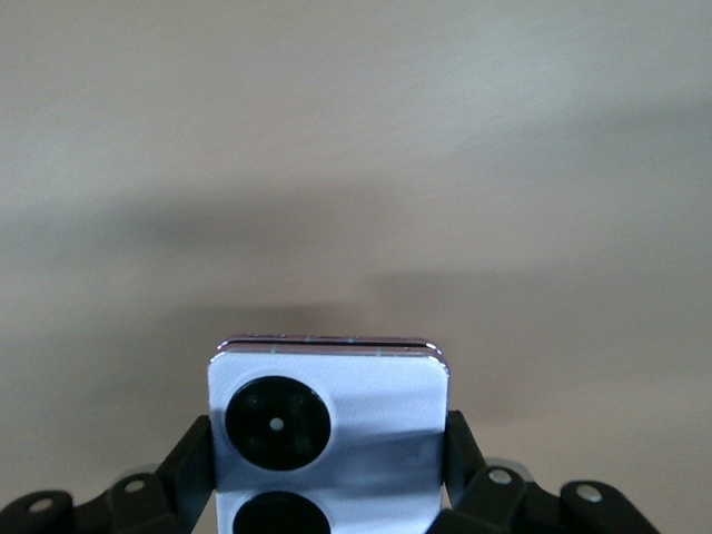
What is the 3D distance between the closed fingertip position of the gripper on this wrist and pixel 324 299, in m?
0.075

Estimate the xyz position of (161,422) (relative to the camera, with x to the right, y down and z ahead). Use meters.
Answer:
(-0.110, 0.086, 0.240)

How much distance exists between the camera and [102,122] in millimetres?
201

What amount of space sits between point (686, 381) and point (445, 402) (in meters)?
0.193

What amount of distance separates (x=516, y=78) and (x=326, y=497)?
0.193 m

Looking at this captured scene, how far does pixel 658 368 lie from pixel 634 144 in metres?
0.125

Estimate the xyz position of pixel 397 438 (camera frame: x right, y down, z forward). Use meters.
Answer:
(0.012, 0.053, 0.133)

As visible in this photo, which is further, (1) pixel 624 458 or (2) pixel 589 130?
(1) pixel 624 458

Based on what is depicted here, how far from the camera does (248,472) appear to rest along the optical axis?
135 mm

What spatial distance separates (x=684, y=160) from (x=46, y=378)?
13.82 inches

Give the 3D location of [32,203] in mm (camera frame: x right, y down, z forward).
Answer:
(-160, -32, 210)

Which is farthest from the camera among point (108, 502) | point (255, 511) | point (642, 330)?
point (642, 330)

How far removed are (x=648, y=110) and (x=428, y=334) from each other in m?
0.152

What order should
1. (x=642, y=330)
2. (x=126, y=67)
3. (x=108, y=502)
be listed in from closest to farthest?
(x=108, y=502) < (x=126, y=67) < (x=642, y=330)

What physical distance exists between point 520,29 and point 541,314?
14.0cm

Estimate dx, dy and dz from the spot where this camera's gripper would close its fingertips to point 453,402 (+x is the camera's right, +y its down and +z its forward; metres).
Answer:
(0.064, 0.015, 0.077)

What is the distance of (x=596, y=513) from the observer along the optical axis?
9.3 cm

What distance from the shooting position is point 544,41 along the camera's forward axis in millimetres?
196

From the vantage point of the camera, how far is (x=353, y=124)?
20.3cm

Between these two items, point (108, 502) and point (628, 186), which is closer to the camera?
point (108, 502)

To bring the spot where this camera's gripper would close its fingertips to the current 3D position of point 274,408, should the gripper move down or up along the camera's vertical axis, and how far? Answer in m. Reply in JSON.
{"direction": "up", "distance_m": 0.018}

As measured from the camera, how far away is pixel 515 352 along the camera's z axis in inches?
9.20

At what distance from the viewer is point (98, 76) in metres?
0.196

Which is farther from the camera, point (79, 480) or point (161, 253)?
point (79, 480)

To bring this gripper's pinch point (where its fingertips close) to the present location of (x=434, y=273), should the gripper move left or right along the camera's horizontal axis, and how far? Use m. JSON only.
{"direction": "right", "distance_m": 0.050}

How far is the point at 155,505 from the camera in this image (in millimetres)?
99

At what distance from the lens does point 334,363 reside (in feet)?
0.421
